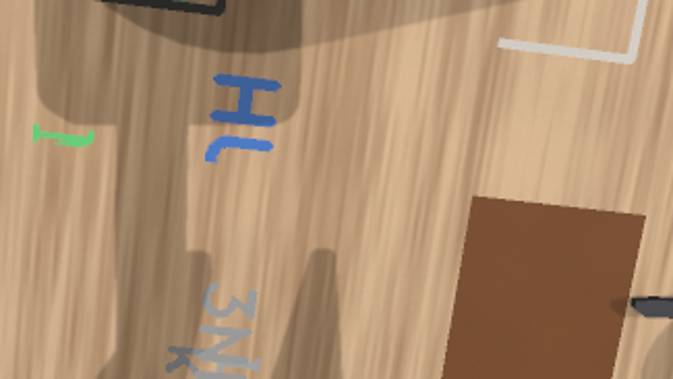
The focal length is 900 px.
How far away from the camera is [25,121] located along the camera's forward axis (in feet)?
0.636

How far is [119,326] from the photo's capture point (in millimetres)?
208

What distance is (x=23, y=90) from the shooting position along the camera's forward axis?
192 millimetres

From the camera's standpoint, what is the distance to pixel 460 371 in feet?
0.714

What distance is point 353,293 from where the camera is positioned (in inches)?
8.28

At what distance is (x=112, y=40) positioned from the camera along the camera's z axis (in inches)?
7.52

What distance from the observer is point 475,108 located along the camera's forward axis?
0.660ft

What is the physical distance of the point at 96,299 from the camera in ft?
0.675

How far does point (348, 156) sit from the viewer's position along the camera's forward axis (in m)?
0.202
